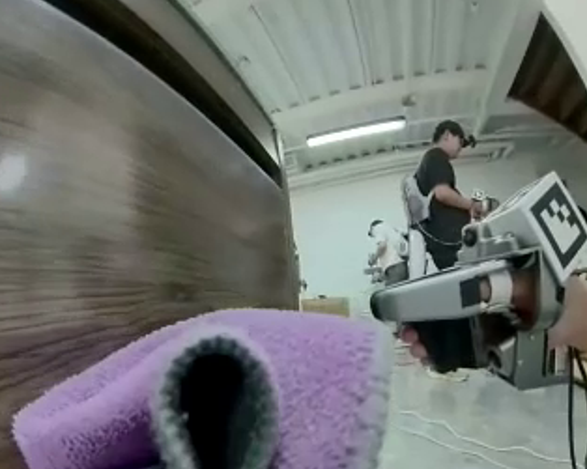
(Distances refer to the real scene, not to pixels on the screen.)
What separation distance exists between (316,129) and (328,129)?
15.3 cm

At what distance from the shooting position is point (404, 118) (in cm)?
341.3

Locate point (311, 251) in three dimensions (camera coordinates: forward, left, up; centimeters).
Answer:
(472.7, -28.6, -26.6)

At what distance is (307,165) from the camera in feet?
15.867

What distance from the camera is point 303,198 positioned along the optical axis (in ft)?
16.163

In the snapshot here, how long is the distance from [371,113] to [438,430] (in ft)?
11.647

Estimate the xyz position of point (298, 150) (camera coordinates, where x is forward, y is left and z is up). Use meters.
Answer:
(4.379, -0.092, 1.235)

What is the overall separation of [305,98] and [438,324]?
3627 mm

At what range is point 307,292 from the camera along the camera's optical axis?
4586 mm

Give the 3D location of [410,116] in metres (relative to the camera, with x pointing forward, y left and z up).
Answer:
(3.678, -1.485, 1.482)

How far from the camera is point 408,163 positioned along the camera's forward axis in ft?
14.670

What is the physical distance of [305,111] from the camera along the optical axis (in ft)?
11.590

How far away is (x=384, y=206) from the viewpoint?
4.602 metres

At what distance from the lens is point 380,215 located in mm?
4591

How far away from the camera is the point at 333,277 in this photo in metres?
4.550
